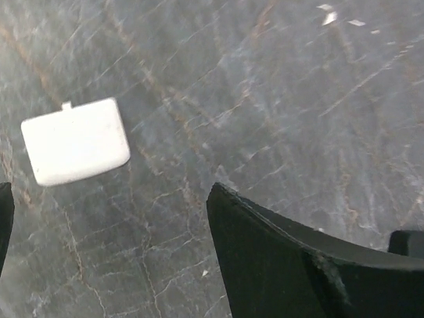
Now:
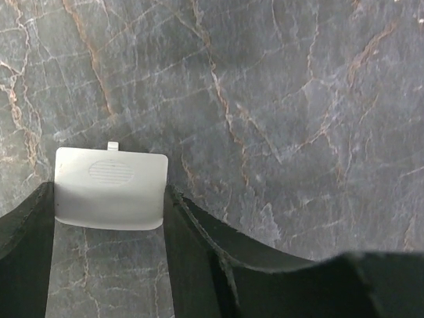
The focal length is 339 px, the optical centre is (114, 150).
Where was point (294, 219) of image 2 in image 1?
[245, 174]
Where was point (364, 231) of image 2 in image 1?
[306, 170]
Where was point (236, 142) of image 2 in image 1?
[178, 120]
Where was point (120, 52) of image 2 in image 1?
[62, 67]
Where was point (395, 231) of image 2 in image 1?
[330, 163]
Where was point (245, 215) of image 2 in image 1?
[203, 180]
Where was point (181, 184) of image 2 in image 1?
[142, 166]
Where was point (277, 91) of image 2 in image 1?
[199, 70]
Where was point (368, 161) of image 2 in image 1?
[289, 111]
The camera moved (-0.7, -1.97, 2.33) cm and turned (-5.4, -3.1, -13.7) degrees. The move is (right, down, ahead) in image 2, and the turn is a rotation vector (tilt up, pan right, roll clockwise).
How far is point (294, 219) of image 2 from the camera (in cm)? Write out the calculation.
In image 1: (245, 174)
Lens distortion: small
Without the rotation = (245, 174) rotated by (5.4, 3.1, 13.7) degrees = (260, 175)
Shift in y = 175 − 219 = -44 px
Pixels from centre = 175 − 150 = 25 px
Depth = (focal length × move down − pixels from centre × move ahead) / shift = (339 × (-1.97) − 25 × 2.33) / (-44) = (-667.83 − 58.25) / (-44) = -726.08 / (-44) = 16.5 cm
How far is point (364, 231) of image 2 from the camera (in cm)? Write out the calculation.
In image 1: (306, 170)
Lens distortion: small
Without the rotation = (306, 170) rotated by (5.4, 3.1, 13.7) degrees = (323, 187)
Shift in y = 187 − 231 = -44 px
Pixels from centre = 187 − 150 = 37 px
Depth = (focal length × move down − pixels from centre × move ahead) / shift = (339 × (-1.97) − 37 × 2.33) / (-44) = (-667.83 − 86.21) / (-44) = -754.04 / (-44) = 17.1 cm
